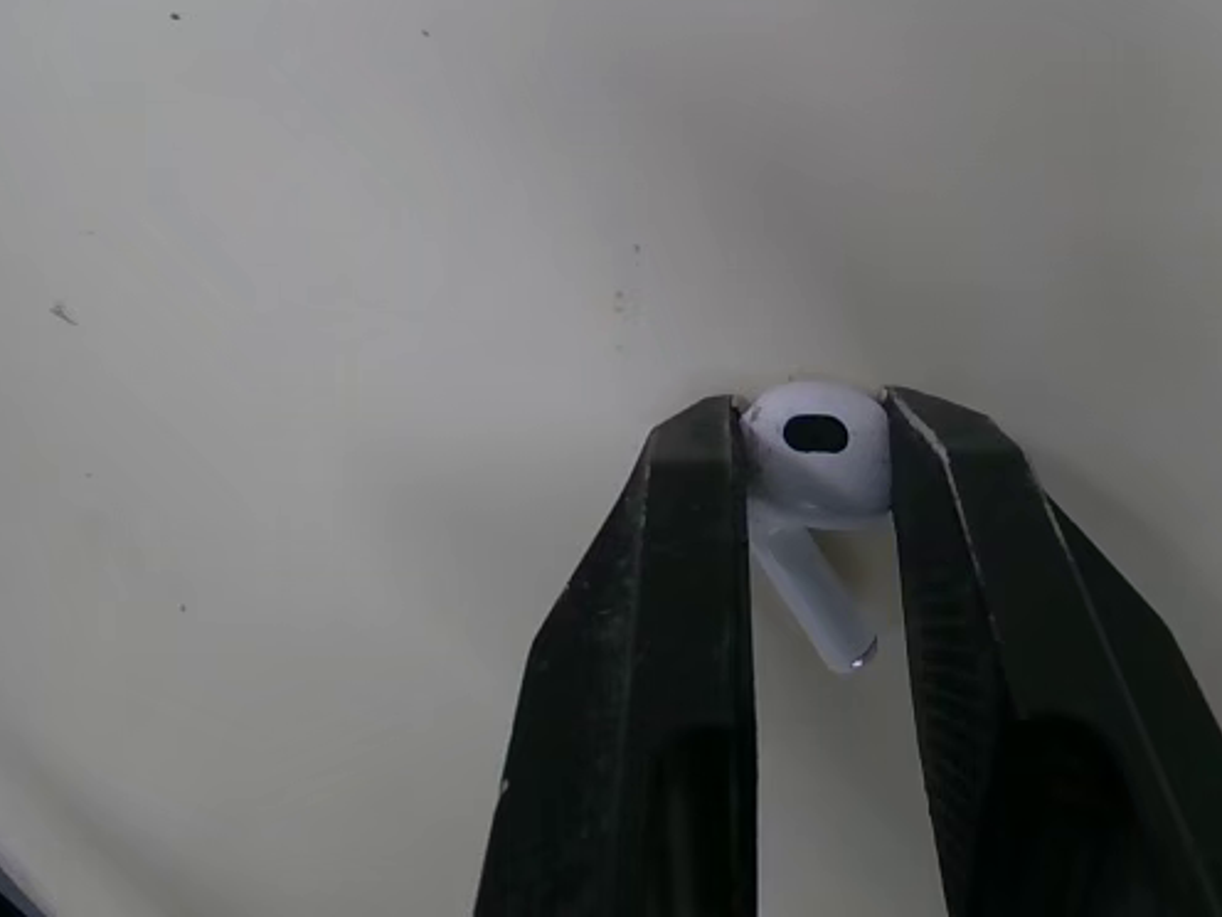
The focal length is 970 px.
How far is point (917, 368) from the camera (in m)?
0.107
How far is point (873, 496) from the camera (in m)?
0.095
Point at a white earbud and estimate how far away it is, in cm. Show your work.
Position in the image: (814, 435)
Edge pixels: (812, 382), (828, 665)
Size in pixels = √((828 − 812)² + (665 − 382)²) = 283 px
Actual size ≈ 3.1 cm
Depth = focal length × actual size ÷ size in pixels = 970 × 3.1 ÷ 283 = 10.6 cm
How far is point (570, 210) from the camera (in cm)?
10.8
